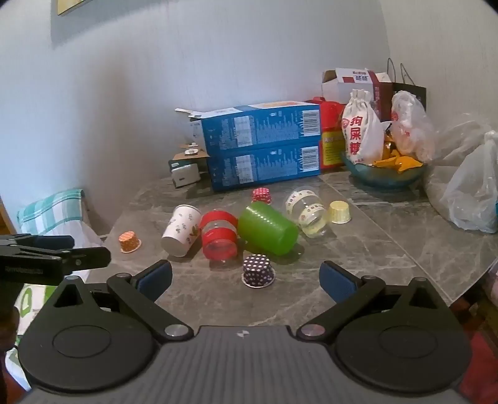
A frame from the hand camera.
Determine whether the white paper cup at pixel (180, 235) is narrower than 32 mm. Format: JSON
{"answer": false}
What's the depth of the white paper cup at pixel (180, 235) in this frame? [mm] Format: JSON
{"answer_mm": 382}
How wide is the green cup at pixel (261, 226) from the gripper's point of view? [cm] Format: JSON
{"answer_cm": 6.4}
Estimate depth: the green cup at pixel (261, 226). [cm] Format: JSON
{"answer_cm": 35.5}
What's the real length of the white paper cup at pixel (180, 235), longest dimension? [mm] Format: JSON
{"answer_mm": 97}
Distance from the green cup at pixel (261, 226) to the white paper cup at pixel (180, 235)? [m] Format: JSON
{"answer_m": 0.139}
